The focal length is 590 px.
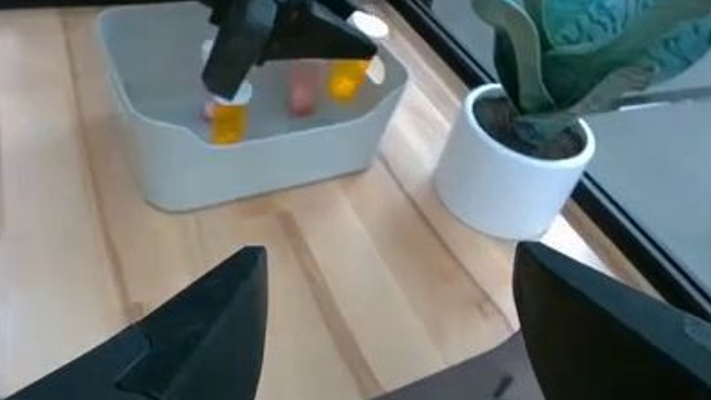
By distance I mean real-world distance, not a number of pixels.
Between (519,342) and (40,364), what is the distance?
0.791ft

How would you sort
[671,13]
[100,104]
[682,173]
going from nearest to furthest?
[671,13]
[100,104]
[682,173]

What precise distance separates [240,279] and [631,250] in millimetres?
414

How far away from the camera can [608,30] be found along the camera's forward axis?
352mm

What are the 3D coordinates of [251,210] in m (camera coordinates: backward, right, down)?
(-0.405, -0.071, 0.006)

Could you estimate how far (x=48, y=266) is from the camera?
1.121 feet

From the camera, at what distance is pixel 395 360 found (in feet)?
1.12

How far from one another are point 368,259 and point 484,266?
0.268 ft

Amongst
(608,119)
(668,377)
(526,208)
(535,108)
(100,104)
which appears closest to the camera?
(668,377)

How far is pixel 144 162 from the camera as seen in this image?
366mm

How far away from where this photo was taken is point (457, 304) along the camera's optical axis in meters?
0.38

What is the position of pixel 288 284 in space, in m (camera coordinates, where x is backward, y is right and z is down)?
(-0.367, -0.041, 0.052)

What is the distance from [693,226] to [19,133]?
6.638ft

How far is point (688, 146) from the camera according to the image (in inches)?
89.28

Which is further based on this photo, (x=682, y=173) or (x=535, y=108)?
(x=682, y=173)

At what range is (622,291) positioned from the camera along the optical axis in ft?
0.28

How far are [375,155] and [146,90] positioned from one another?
0.19 metres

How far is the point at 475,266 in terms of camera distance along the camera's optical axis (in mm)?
408

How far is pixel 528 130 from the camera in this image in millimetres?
398

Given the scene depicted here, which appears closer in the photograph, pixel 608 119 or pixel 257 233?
pixel 257 233

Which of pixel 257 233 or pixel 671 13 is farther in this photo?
pixel 257 233

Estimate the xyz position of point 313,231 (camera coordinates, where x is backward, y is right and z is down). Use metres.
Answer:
(-0.402, -0.028, 0.021)

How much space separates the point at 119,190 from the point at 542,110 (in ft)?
0.93
